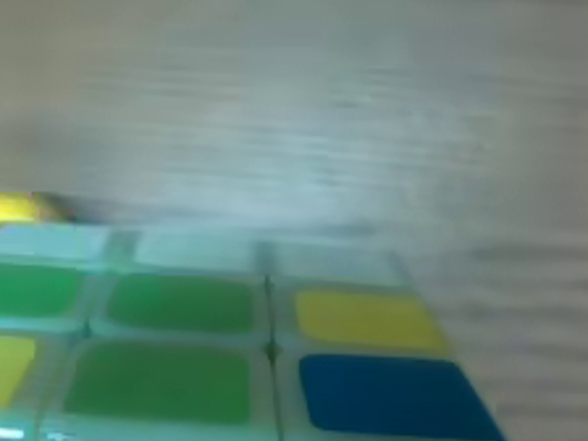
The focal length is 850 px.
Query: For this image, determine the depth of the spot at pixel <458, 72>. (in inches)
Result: 11.4 in.
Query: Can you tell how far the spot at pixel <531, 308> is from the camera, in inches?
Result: About 11.1 in.
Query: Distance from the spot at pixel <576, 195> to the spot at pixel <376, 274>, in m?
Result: Around 0.198 m, point to point.
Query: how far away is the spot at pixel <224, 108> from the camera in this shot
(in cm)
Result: 28.8 cm, roughly.
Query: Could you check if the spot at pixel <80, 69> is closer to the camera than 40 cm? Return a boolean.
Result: True
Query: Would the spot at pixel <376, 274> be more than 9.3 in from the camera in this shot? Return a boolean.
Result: False
